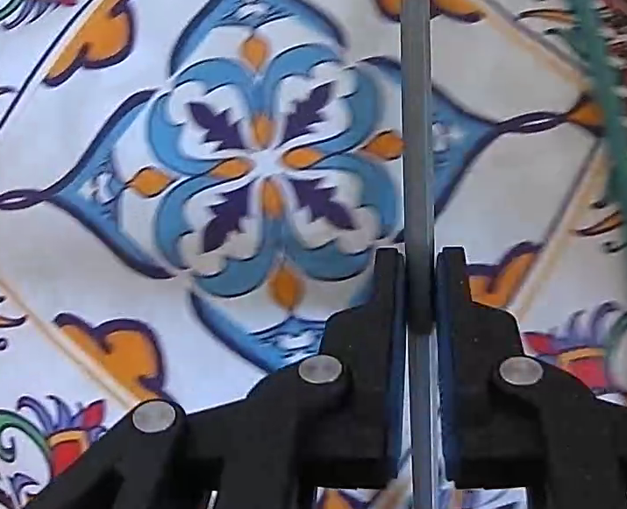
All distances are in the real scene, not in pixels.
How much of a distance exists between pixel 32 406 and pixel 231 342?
2.50 inches

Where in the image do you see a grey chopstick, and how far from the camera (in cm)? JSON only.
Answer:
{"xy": [416, 90], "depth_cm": 12.3}

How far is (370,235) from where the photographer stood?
0.134m

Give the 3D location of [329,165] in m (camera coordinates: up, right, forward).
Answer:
(0.022, 0.004, 0.135)

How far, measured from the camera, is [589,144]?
0.133 m

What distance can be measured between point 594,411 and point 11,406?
0.470 feet

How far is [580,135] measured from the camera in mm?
134

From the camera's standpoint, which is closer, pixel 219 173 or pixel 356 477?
pixel 356 477

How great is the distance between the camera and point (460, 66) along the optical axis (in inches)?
5.34

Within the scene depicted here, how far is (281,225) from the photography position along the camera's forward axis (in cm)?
13.4

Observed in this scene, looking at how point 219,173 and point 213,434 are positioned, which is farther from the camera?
point 219,173

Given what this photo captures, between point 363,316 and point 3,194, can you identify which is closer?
point 363,316

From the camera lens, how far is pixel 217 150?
0.446 ft

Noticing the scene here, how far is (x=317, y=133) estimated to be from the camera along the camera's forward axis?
13.5 cm

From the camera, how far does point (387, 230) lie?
134mm

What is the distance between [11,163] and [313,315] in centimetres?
9.5

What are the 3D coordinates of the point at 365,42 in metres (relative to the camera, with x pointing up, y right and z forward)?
(0.057, 0.013, 0.136)

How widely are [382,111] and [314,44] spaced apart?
0.087 feet
